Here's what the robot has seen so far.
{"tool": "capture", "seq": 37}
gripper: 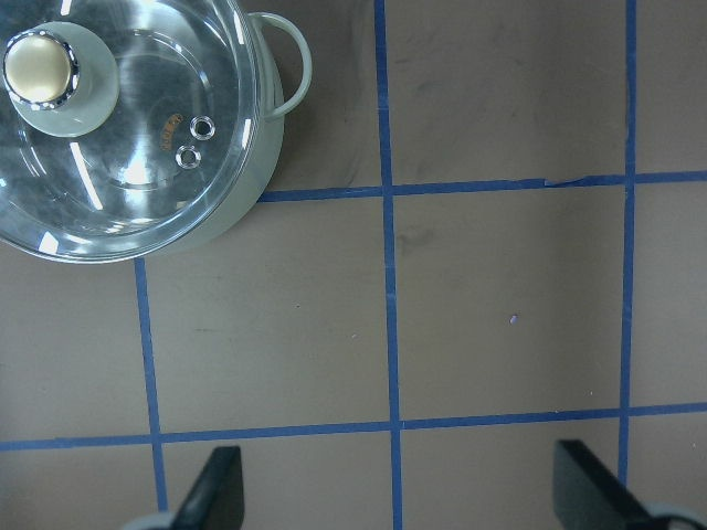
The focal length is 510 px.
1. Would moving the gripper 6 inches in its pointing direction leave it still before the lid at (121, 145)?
Yes
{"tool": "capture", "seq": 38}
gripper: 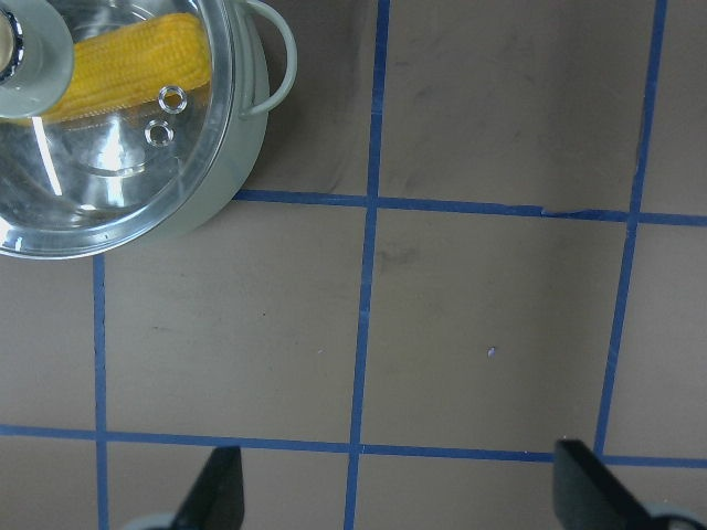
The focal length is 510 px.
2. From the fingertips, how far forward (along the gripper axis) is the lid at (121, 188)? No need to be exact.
Looking down the gripper's axis, the fingertips are behind the lid at (121, 188) by 9 inches.
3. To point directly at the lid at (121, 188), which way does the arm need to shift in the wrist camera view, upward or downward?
In the wrist camera image, pointing straight at the lid at (121, 188) requires the gripper to move up.
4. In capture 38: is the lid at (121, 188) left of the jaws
Yes
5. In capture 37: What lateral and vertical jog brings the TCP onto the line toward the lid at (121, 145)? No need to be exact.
The sideways and vertical offset from the gripper's axis to the lid at (121, 145) is 8 inches left and 5 inches up.
